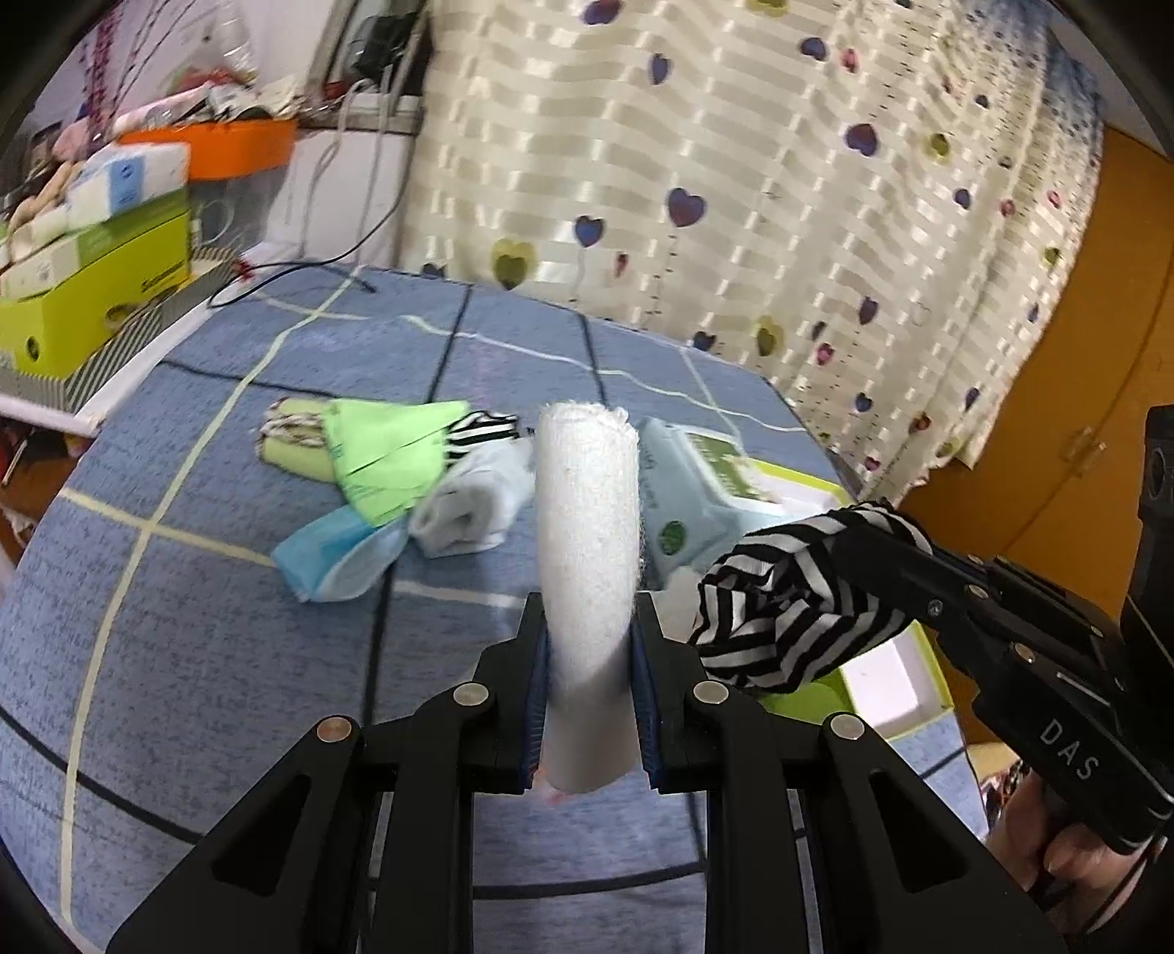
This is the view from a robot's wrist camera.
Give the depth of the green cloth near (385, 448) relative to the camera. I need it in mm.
241mm.

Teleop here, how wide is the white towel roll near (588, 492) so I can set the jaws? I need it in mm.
22mm.

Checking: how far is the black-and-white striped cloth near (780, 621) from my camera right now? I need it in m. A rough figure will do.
0.14m.

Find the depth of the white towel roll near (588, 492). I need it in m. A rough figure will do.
0.11m.

